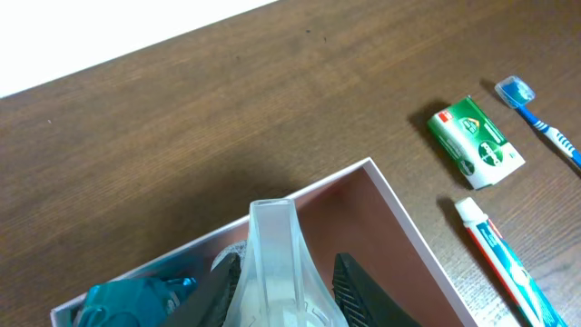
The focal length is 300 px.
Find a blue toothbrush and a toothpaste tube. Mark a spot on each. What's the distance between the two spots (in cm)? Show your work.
Blue toothbrush: pixel (515, 92), depth ~ 34.2 cm
Toothpaste tube: pixel (536, 307), depth ~ 25.2 cm
Offset in the image plane ~ 21.4 cm
Depth offset = 34.2 - 25.2 = 9.0 cm
Straight-line distance = sqrt(offset in the image plane**2 + depth offset**2) = sqrt(21.4**2 + 9.0**2) = 23.2 cm
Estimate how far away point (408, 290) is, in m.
0.21
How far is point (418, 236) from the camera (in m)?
0.18
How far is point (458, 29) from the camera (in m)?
0.40
